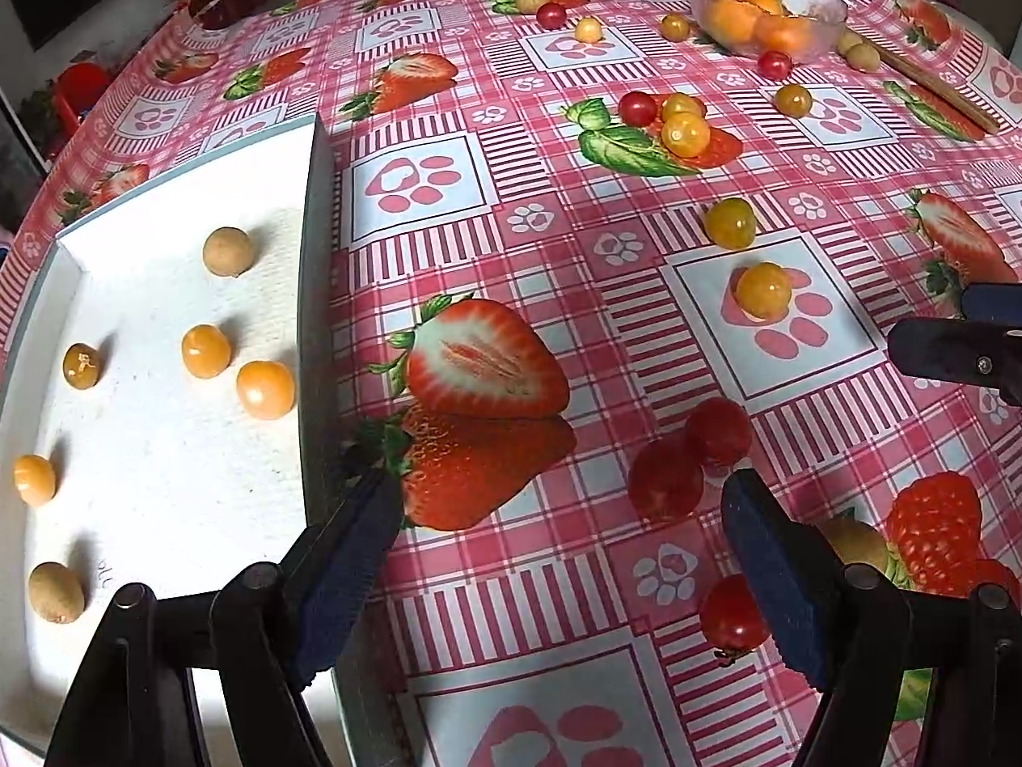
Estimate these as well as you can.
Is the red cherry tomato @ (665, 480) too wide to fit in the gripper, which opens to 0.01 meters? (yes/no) yes
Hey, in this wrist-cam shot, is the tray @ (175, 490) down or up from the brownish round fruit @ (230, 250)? down
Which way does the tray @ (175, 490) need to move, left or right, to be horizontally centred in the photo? right
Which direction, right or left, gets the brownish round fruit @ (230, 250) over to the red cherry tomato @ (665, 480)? right
